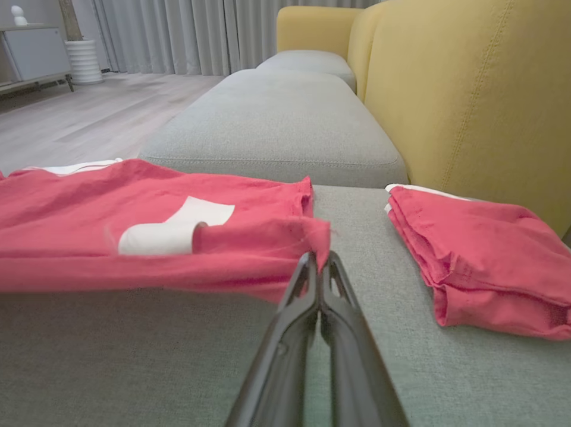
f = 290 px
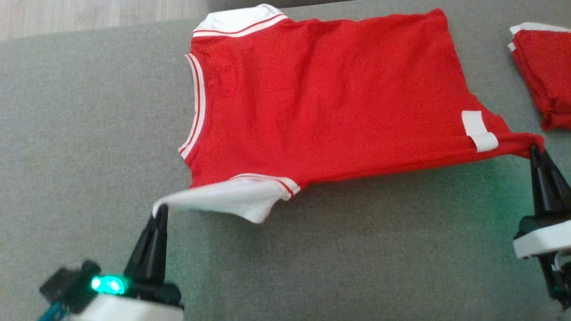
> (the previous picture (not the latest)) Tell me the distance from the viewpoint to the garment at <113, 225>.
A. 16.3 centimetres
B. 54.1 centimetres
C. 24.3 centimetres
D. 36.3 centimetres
C
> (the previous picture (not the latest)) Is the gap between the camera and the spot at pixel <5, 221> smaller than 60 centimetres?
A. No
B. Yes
B
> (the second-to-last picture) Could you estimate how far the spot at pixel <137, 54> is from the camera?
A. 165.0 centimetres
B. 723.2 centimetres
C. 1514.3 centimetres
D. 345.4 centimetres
D
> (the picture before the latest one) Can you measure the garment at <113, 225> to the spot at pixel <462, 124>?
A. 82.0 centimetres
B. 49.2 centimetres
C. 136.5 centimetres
B
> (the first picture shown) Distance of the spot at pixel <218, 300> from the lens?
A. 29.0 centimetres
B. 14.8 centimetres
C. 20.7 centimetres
C
